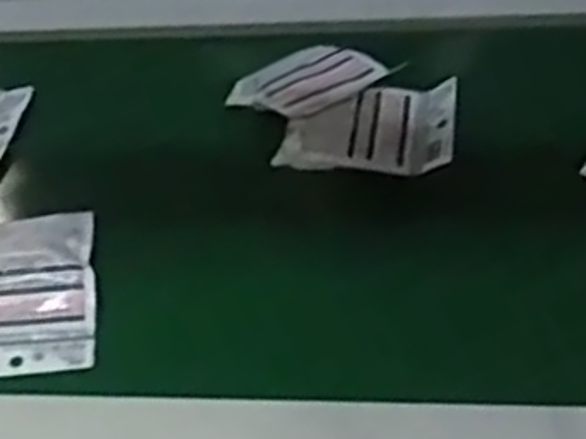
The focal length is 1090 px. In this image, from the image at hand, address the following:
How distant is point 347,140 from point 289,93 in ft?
0.19

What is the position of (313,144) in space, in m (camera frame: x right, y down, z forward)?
(0.015, -0.054, 0.799)

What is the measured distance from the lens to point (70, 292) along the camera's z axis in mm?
721

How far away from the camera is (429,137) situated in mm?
795

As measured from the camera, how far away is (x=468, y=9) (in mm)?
1003

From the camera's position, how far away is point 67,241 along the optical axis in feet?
2.41

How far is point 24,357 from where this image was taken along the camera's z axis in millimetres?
695

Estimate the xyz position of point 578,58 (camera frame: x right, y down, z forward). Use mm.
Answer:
(244, -138, 962)

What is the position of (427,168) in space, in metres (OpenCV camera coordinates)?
(0.095, -0.036, 0.778)

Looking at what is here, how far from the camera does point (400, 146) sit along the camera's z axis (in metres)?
0.80

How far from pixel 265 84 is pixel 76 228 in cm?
19.0

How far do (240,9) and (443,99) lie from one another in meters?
0.28

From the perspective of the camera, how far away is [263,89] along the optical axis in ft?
2.70

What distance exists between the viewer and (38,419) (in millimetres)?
639

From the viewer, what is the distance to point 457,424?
0.62 meters

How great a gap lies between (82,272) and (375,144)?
0.761 ft
